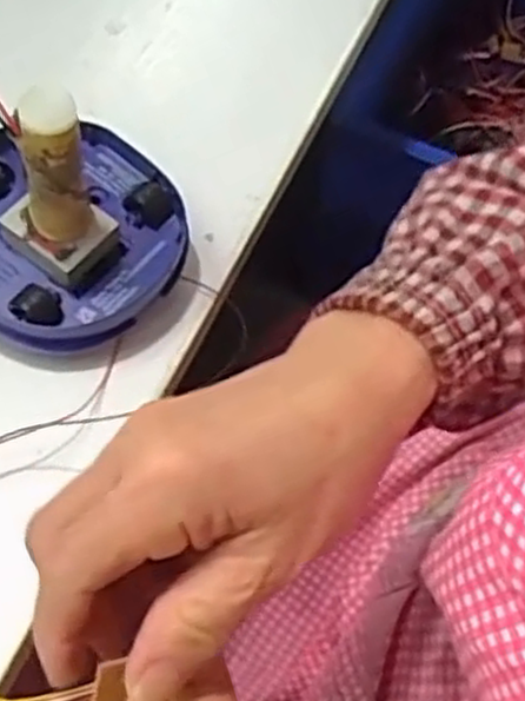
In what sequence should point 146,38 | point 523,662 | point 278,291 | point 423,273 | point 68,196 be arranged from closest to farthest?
point 523,662, point 423,273, point 68,196, point 146,38, point 278,291

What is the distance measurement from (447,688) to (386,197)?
42.1 centimetres

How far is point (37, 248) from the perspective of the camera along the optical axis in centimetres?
36.1

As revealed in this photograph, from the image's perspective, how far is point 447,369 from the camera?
282 mm

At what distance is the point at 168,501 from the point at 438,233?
137 mm

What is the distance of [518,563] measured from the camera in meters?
0.240

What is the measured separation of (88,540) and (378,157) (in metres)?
0.494

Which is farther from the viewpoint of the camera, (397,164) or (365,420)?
(397,164)

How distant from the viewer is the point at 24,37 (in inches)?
18.63

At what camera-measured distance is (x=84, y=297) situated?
0.368m

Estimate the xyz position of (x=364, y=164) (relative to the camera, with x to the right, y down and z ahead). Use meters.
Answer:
(0.076, -0.140, 0.674)

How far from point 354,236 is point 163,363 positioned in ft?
1.140

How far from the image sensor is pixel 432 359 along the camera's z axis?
0.281 m

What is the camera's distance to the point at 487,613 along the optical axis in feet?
0.842

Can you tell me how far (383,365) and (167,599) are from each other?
0.095 m

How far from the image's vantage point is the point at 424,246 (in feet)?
1.014

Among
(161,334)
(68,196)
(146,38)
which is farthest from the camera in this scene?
(146,38)

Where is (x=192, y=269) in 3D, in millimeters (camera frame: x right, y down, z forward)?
(-31, -36, 395)

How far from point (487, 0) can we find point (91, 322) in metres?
0.704

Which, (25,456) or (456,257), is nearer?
(456,257)

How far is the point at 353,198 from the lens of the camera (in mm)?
680

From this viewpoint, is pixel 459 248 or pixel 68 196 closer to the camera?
pixel 459 248

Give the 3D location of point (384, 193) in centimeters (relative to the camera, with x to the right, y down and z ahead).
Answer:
(9.3, -12.1, 69.1)
